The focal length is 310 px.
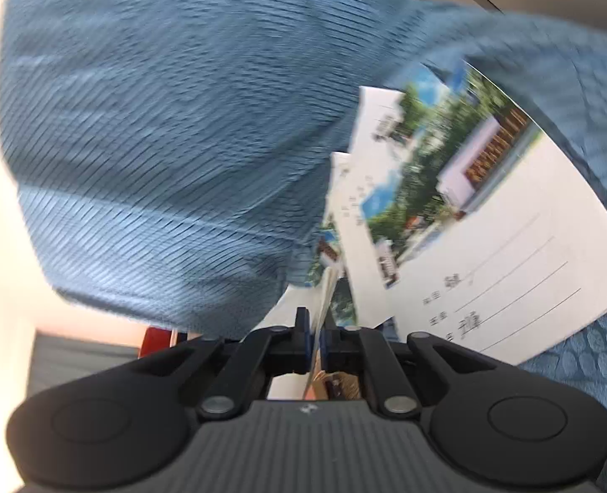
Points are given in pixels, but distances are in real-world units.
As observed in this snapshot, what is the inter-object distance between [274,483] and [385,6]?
34.8cm

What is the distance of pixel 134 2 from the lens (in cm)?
20.1

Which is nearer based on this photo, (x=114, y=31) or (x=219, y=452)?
(x=219, y=452)

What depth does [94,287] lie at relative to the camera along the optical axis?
51.9cm

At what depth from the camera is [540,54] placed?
0.117 meters

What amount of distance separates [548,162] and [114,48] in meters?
0.379

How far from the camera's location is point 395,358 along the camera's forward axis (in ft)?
0.249

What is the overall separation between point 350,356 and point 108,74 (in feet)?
1.126

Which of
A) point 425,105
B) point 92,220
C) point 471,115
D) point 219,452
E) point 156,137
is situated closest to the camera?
point 219,452

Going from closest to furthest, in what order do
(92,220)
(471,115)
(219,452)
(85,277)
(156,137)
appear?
(219,452)
(471,115)
(156,137)
(92,220)
(85,277)

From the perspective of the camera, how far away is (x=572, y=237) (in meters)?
0.113

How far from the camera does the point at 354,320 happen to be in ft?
0.986

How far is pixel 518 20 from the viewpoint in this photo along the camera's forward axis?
131 mm

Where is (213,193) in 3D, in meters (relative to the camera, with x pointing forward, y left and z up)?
(0.343, 0.103, 0.060)

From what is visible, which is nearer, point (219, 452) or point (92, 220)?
point (219, 452)

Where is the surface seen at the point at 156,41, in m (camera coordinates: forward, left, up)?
(0.234, 0.146, 0.202)

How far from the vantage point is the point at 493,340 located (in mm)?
152

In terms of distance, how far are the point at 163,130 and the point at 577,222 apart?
35.6cm

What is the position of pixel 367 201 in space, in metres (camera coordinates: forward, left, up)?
(0.299, -0.062, 0.044)

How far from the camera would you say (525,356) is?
0.130m

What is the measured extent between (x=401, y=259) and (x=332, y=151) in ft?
0.503

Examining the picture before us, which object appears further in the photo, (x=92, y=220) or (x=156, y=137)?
(x=92, y=220)

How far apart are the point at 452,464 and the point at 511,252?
0.486ft
